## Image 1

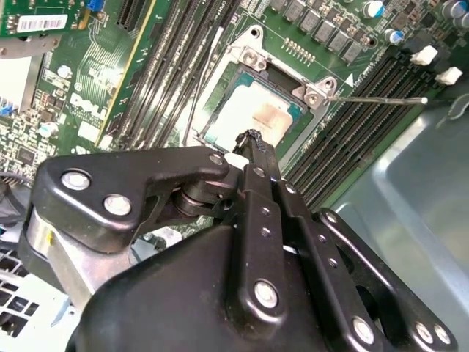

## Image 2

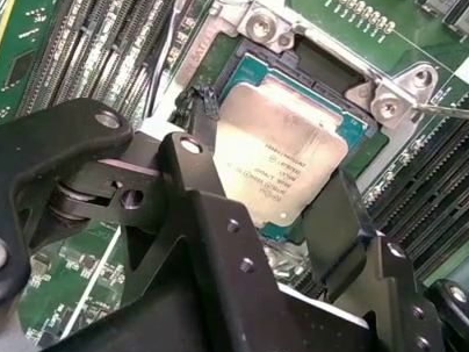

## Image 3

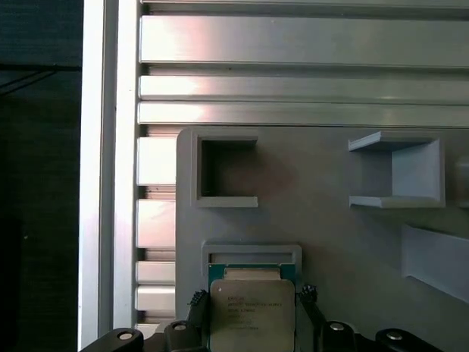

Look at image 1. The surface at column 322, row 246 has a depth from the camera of 0.093 meters.
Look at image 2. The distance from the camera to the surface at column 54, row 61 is 0.143 meters.
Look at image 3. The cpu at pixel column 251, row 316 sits 0.151 meters from the camera.
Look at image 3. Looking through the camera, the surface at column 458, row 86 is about 0.196 meters away.
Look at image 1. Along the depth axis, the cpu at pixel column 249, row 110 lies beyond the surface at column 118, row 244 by 0.117 meters.
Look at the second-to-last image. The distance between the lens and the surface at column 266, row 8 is 0.134 meters.
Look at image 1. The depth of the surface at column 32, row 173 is 0.228 meters.
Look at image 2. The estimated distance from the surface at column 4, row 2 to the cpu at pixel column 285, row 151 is 0.098 meters.
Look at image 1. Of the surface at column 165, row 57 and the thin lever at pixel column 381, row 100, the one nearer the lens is the thin lever at pixel column 381, row 100.
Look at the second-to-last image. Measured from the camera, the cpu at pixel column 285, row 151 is 0.149 meters away.
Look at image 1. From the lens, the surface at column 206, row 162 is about 0.112 meters away.
